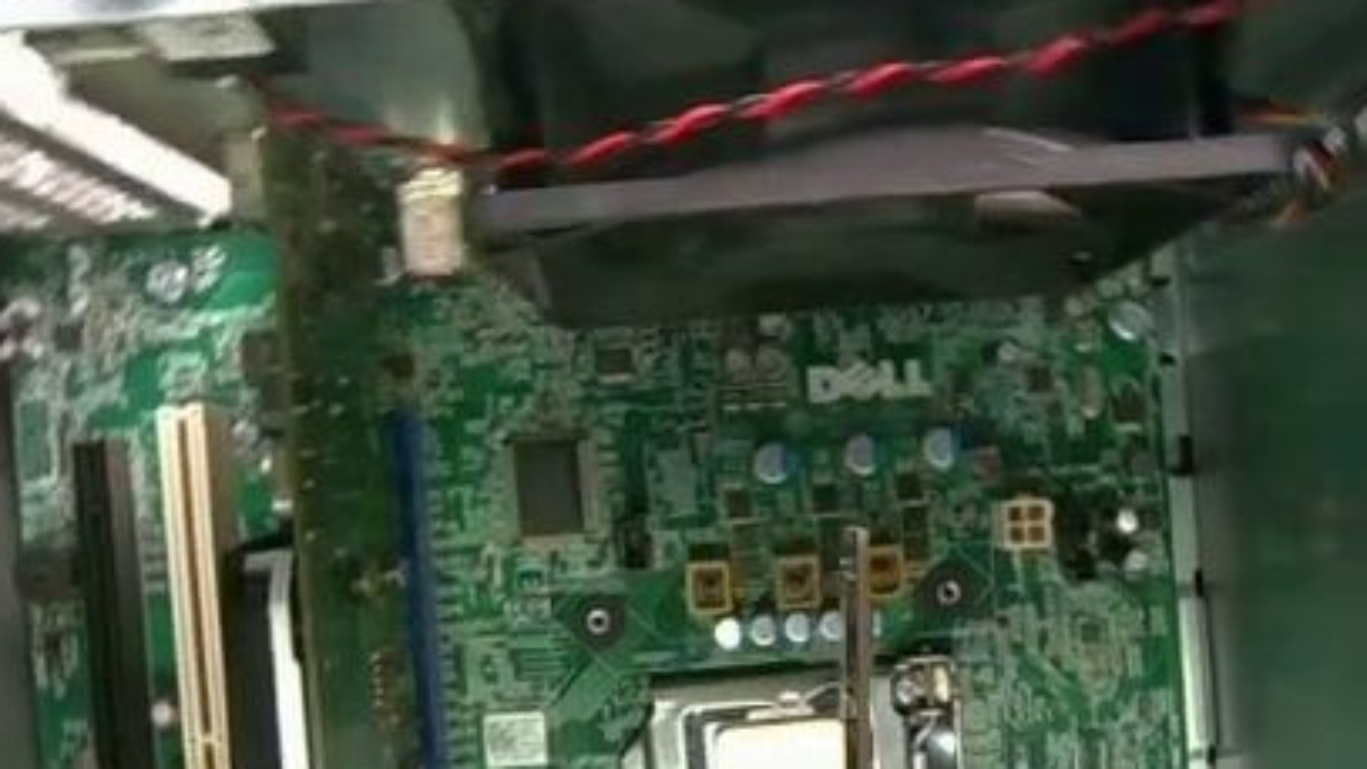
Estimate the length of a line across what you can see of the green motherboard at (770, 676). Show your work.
True size ≈ 24.4 cm
Opposite edges: (41, 726), (1177, 649)
Apparent size = √((1177 − 41)² + (726 − 649)²) = 1139 px
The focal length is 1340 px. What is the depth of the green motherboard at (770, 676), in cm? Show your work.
Distance = focal length × true size ÷ apparent size = 1340 × 24.4 ÷ 1139 = 28.7 cm
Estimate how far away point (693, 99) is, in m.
0.143
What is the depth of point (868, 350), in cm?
28.7
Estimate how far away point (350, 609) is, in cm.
23.2
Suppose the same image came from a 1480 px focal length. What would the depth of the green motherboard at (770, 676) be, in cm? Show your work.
Distance = focal length × true size ÷ apparent size = 1480 × 24.4 ÷ 1139 = 31.7 cm
